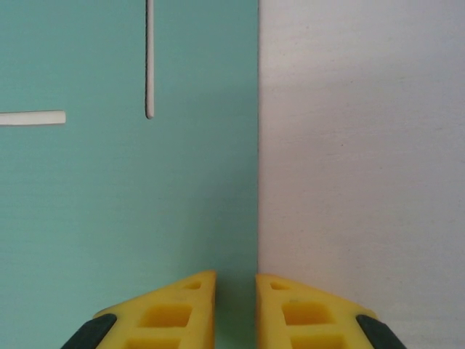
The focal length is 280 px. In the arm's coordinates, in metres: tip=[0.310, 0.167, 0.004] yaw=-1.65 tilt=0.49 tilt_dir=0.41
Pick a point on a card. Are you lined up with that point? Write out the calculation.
Card: at (109, 218)
Going straight down, the gripper lands at: (236, 282)
Error right in the image: about -0.038 m
Error up in the image: about 0.023 m
Image right, in the arm's axes = (cos(yaw), sin(yaw)) = (cos(-1.65), sin(-1.65)) = (-0.079, -0.997)
Image up, in the arm's axes = (-sin(yaw), cos(yaw)) = (0.997, -0.079)
Move = error right * image right + error up * image up = -0.038 * (-0.079, -0.997) + 0.023 * (0.997, -0.079) = (0.026, 0.036) m
Target = tip + move = (0.310, 0.167) + (0.026, 0.036) = (0.336, 0.203) m
Distance to move = sqrt(0.026^2 + 0.036^2) = 0.044 m
Lined up (within 0.02 m)? 0.044 >= 0.02, so no
